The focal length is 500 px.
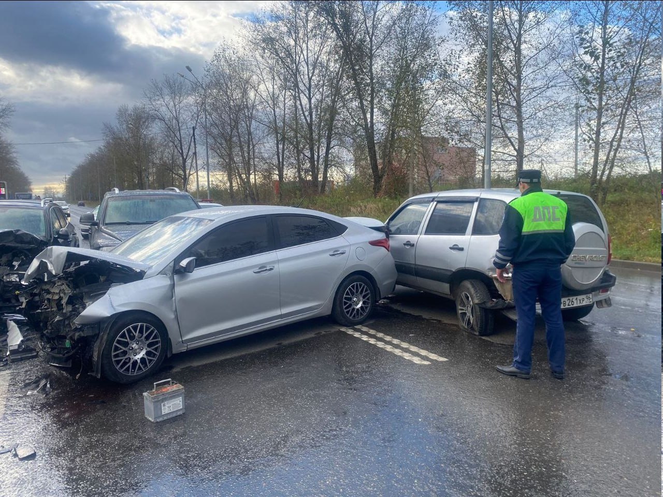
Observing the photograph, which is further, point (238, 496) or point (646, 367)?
point (646, 367)

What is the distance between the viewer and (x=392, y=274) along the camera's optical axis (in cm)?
713

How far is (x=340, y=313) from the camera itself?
661 cm

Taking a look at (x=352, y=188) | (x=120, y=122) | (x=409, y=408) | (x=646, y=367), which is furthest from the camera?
(x=120, y=122)

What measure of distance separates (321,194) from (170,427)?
3044 cm

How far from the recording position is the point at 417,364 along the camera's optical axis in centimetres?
537

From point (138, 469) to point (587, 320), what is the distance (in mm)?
6145

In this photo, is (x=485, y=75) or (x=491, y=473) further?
(x=485, y=75)

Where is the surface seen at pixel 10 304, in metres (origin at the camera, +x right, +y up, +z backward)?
(-4.22, -0.73, -6.62)

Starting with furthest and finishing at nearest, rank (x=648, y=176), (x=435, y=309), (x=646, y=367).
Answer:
(x=648, y=176) → (x=435, y=309) → (x=646, y=367)

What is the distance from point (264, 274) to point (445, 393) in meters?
2.39

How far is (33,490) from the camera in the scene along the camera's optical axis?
3.27m

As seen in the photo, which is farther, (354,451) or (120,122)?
(120,122)

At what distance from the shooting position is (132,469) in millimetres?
3486

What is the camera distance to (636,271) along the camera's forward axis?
1212 cm

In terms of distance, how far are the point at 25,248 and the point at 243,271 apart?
3723mm

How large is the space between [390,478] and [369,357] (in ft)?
7.60

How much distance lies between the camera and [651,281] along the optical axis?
34.8 ft

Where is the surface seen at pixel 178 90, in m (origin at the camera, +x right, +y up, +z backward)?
(-14.46, 14.95, -47.62)

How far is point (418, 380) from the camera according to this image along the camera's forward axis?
195 inches

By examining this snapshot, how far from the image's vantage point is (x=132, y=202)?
35.3 ft

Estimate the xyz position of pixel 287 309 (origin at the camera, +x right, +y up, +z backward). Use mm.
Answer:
(-526, -737, -6055)

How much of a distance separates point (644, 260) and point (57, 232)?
529 inches
